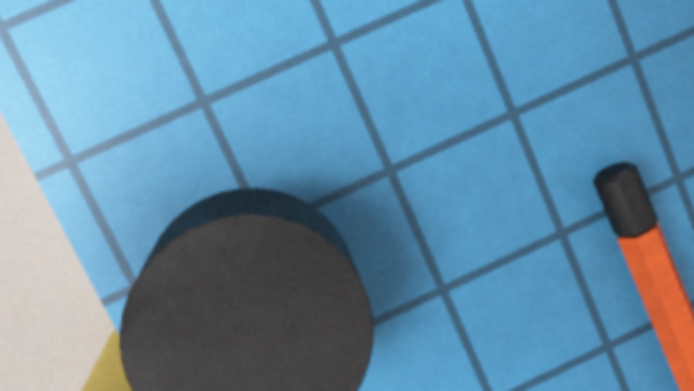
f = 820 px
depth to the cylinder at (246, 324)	13.8 centimeters
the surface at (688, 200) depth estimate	17.1 centimeters
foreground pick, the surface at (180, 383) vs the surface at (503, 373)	the surface at (180, 383)
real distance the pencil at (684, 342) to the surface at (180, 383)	10.1 centimeters
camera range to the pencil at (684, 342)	16.7 centimeters
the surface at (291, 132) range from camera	16.0 centimeters
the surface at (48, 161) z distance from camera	15.6 centimeters
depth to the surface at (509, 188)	16.6 centimeters
